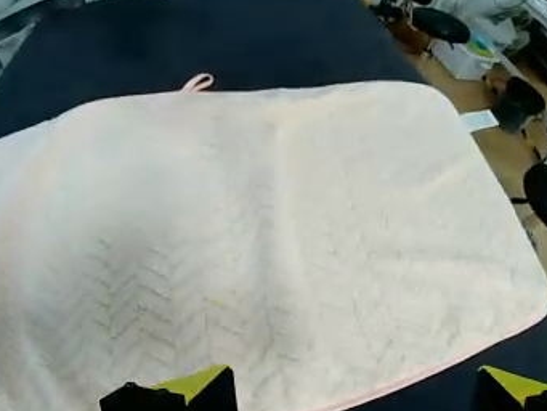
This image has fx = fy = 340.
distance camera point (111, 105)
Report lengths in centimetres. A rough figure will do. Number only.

36

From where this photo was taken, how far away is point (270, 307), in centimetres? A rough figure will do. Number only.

24

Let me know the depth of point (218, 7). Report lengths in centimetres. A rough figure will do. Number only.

50

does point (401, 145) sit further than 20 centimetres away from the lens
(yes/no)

Yes.

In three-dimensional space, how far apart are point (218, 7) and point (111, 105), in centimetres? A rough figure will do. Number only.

27

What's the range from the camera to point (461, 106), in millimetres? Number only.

1571

